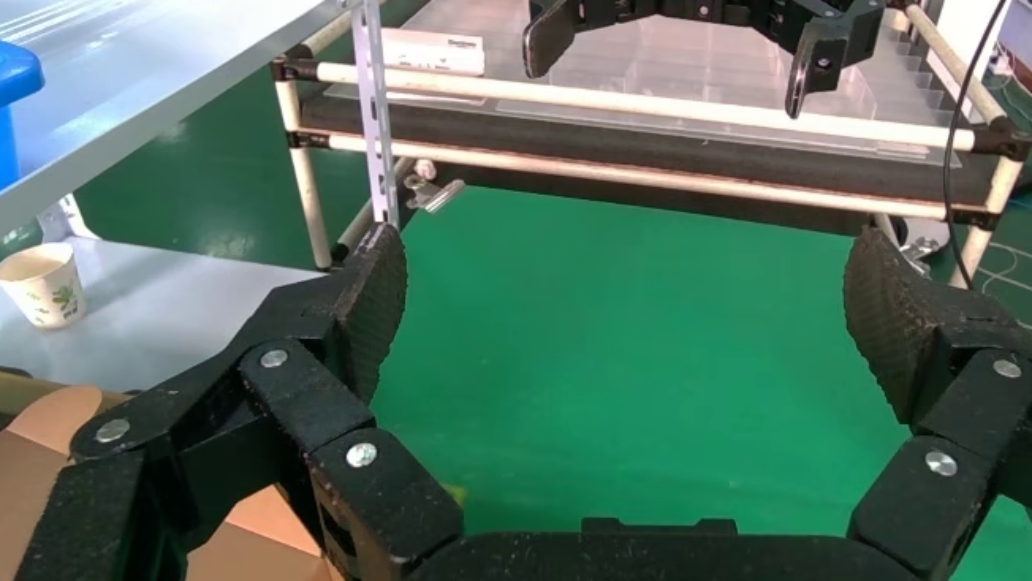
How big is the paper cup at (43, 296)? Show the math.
Real size ≈ 9.5 cm
Edge pixels: (28, 249), (54, 328)
Size in the image = √((54 - 28)² + (328 - 249)²) = 83 px
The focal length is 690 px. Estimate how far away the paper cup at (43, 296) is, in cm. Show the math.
Depth = focal length × real size / size in the image = 690 × 9.5 / 83 = 79.0 cm
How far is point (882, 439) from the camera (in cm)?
56.2
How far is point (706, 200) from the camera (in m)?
1.042
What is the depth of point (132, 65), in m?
0.453
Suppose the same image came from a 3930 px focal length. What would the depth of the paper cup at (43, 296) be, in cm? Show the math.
Depth = focal length × real size / size in the image = 3930 × 9.5 / 83 = 449.8 cm
